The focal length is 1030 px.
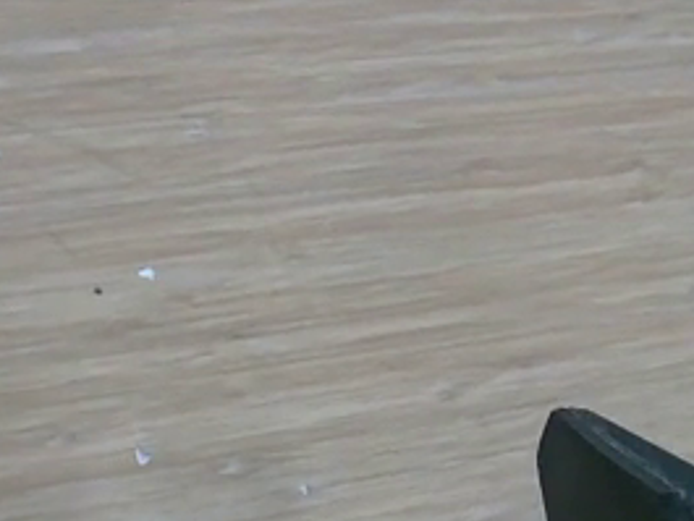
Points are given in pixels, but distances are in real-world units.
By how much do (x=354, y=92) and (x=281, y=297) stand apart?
8.1cm

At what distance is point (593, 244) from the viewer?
338mm

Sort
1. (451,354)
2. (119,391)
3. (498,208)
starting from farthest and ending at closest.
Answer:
(498,208) > (451,354) > (119,391)

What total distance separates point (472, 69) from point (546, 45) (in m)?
0.03

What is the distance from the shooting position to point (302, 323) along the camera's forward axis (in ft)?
0.99

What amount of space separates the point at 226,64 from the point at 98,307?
0.318 ft

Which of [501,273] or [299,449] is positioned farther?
[501,273]

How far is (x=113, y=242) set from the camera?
0.30 m

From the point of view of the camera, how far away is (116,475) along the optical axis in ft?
0.88

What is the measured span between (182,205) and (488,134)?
4.22 inches

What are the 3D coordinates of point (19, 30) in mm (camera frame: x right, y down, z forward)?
(-105, -74, 325)

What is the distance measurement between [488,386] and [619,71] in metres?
0.14

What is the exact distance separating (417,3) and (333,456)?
0.557ft

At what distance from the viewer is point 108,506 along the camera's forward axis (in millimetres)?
262

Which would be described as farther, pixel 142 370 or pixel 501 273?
pixel 501 273

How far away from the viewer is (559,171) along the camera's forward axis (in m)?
0.35

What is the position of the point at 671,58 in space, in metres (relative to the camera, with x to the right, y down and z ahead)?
(0.116, -0.072, 0.384)

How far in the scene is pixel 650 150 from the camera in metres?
0.36

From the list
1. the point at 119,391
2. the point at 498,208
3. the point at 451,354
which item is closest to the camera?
the point at 119,391

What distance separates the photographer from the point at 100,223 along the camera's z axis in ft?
0.98

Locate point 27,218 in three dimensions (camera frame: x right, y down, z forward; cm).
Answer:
(-9.3, -1.2, 29.5)

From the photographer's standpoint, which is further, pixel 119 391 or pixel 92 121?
pixel 92 121

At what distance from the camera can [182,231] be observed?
305 millimetres
